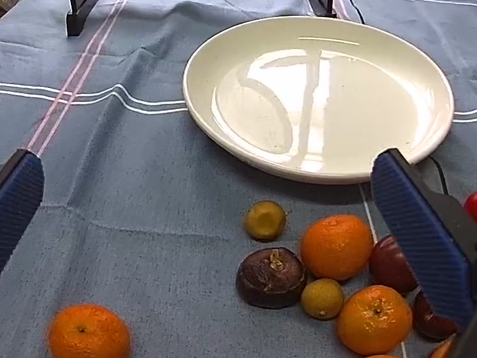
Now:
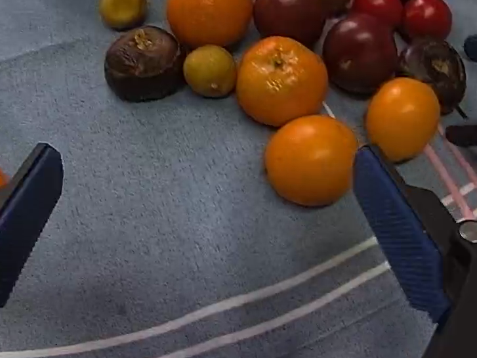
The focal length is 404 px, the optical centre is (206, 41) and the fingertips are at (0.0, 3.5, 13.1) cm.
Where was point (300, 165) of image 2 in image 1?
out of view
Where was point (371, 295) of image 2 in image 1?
out of view
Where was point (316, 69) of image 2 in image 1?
[404, 320]
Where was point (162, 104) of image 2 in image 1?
[275, 314]
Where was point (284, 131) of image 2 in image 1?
out of view
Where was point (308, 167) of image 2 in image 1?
out of view
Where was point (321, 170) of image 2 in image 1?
out of view
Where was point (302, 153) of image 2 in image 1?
out of view
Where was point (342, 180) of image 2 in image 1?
out of view
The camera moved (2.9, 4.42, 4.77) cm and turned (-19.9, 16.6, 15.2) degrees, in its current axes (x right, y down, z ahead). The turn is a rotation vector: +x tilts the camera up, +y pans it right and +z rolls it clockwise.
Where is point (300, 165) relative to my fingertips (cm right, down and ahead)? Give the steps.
Same point in image 1: out of view, so can't triangulate
Estimated depth ~ 14.7 cm
Right of the camera ~ 3.6 cm
Down from the camera ~ 4.8 cm
From the fingertips = (right, down, depth) - fingertips = (3.6, 4.8, 14.7) - (0.0, 3.5, 13.1) = (3.6, 1.3, 1.6) cm
Is that point where the fingertips would close? maybe
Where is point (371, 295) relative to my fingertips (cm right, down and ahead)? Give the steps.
Same point in image 1: out of view, so can't triangulate
Estimated depth ~ 12.9 cm
Right of the camera ~ 6.6 cm
Down from the camera ~ 10.2 cm
From the fingertips = (right, down, depth) - fingertips = (6.6, 10.2, 12.9) - (0.0, 3.5, 13.1) = (6.6, 6.7, -0.2) cm
Is that point where the fingertips would close? no
